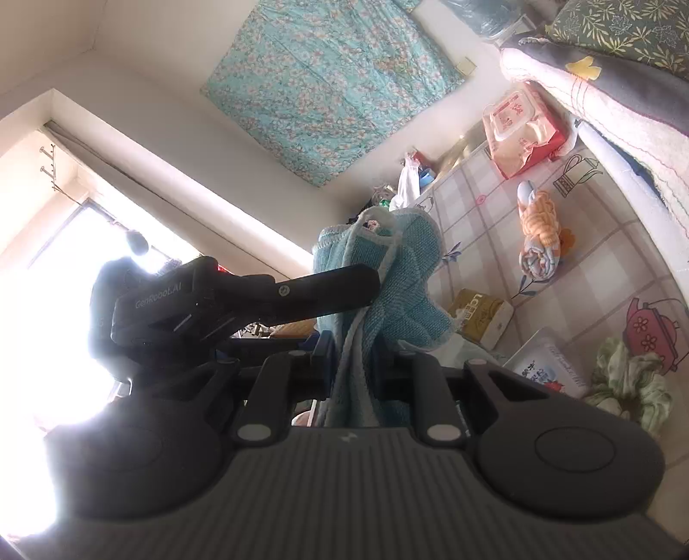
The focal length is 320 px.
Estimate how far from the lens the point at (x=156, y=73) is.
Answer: 167.4 cm
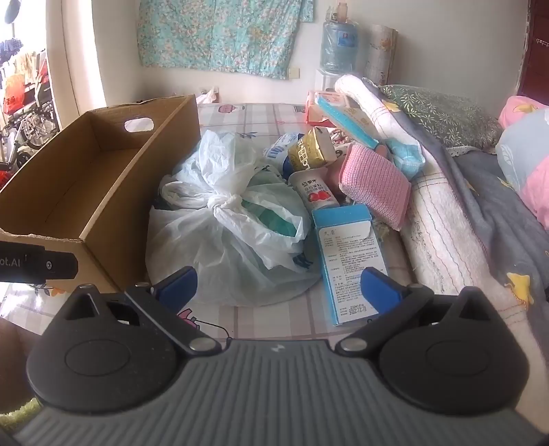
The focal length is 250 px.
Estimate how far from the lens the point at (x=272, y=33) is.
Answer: 159.1 cm
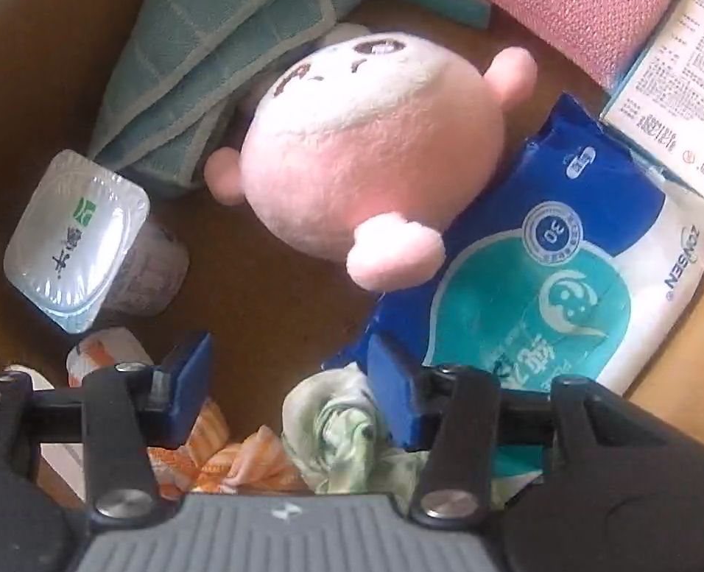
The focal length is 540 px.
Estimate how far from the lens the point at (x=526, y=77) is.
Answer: 19.3 cm
